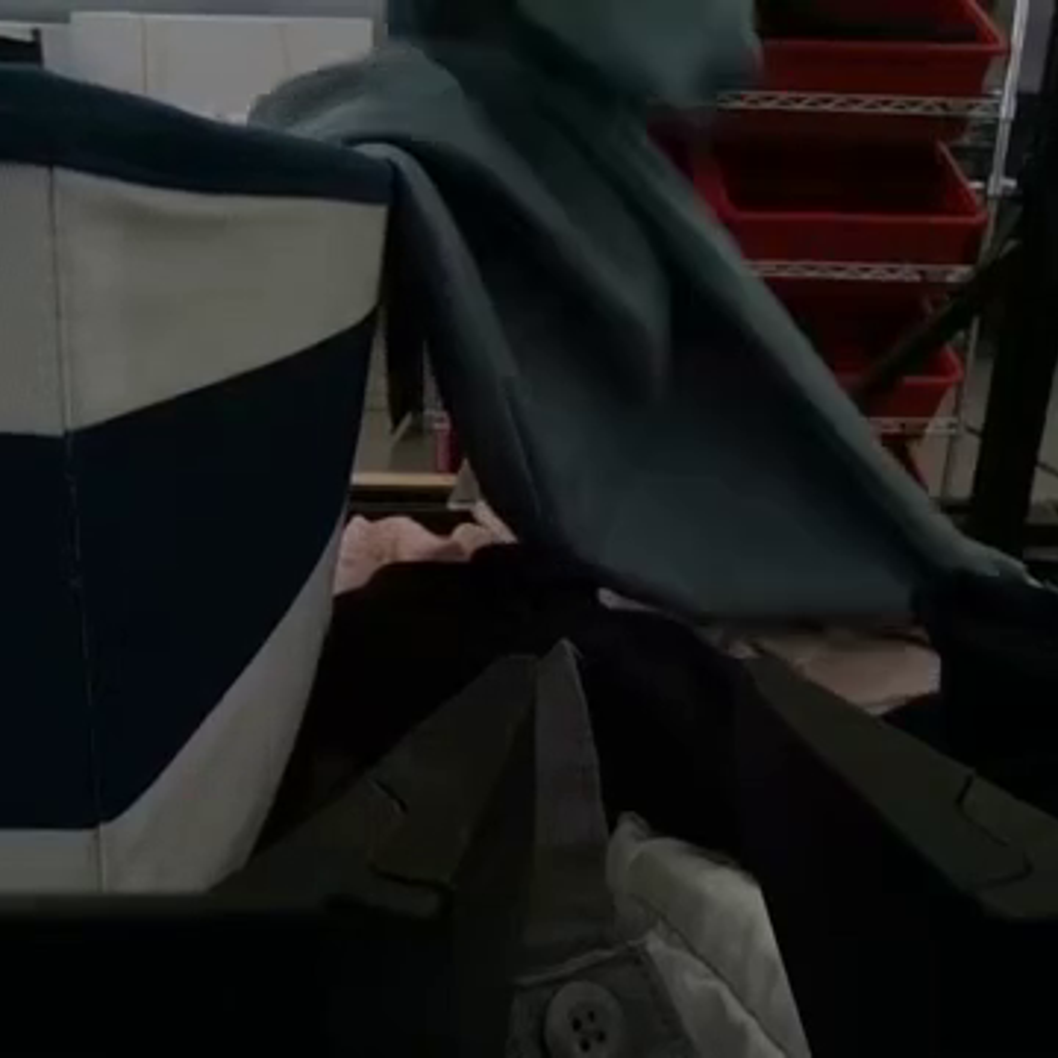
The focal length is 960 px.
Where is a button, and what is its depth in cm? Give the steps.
Location: (583, 1012)
Opposite edges: (548, 1019), (621, 1019)
Size in pixels = 621 - 548 = 73 px
Actual size ≈ 1.4 cm
Depth = focal length * actual size / size in pixels = 960 * 1.4 / 73 = 18.4 cm
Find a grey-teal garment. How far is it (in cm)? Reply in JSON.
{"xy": [627, 486], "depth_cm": 29.1}
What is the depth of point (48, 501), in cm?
12.7
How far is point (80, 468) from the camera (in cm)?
12.7
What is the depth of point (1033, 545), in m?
0.779
